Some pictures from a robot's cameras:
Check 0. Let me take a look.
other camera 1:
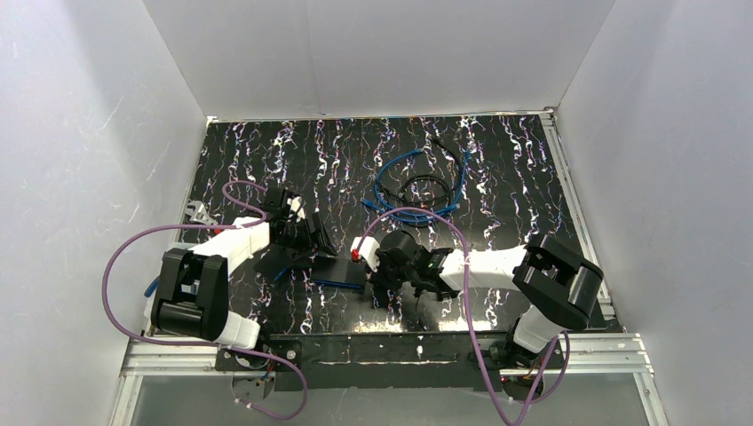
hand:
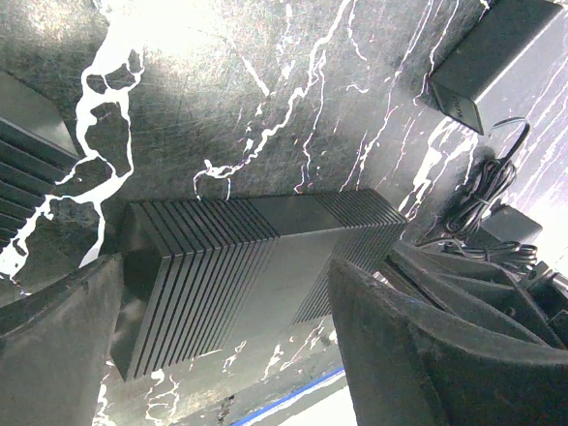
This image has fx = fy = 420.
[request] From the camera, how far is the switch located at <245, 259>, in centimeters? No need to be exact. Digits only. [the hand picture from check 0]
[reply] 15
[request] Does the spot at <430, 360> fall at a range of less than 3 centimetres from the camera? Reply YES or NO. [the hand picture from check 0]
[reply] NO.
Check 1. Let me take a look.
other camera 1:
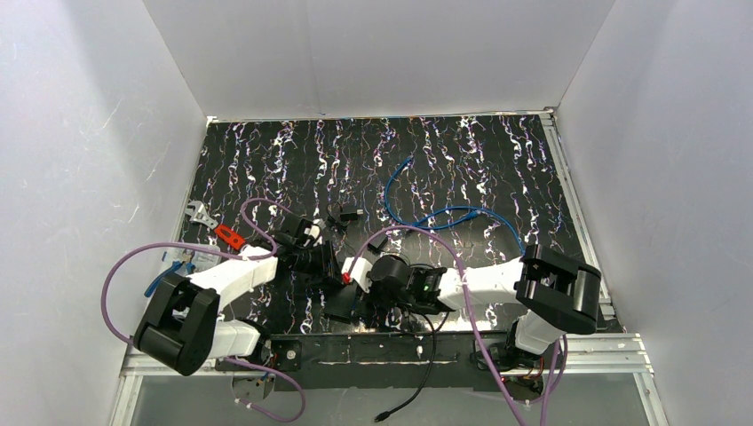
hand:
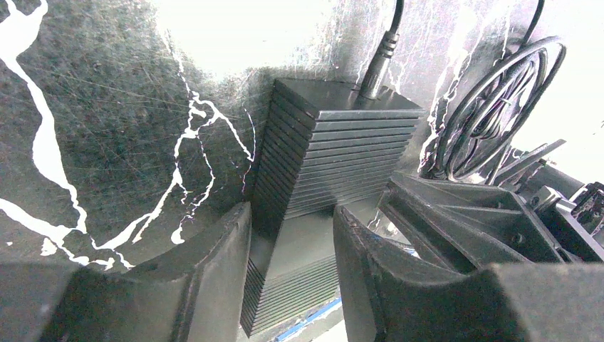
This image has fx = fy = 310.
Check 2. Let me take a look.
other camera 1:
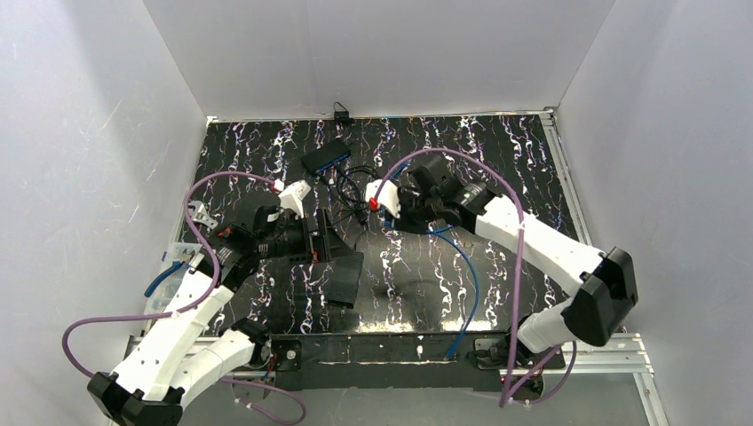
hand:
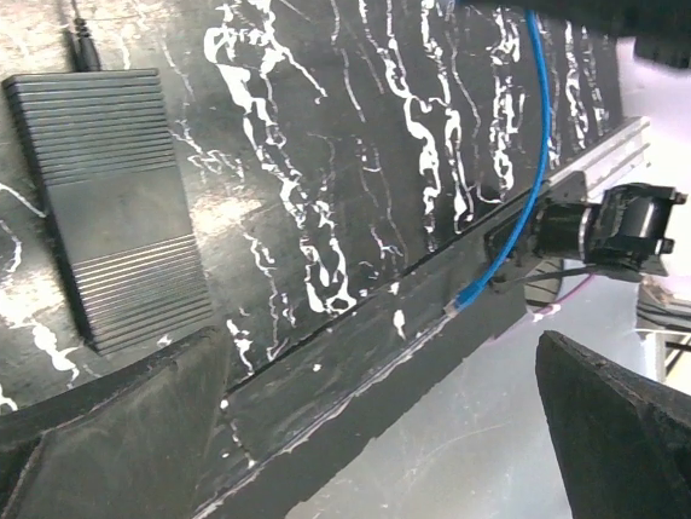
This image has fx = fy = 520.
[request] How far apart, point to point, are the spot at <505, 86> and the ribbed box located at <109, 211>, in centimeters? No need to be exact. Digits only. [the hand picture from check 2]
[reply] 39
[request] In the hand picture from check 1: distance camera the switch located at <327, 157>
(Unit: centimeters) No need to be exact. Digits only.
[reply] 12
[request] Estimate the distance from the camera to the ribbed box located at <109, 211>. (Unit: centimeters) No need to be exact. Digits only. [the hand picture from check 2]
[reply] 28
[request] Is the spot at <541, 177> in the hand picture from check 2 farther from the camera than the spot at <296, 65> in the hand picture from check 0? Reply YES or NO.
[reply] YES.
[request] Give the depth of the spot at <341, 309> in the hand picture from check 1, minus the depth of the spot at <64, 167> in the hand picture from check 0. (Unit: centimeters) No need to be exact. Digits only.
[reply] 24
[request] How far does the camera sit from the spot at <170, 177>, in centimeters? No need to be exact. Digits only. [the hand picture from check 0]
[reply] 14
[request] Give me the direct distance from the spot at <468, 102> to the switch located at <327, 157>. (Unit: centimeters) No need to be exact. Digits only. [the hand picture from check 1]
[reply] 15
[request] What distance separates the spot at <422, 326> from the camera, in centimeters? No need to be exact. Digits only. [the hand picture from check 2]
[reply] 48
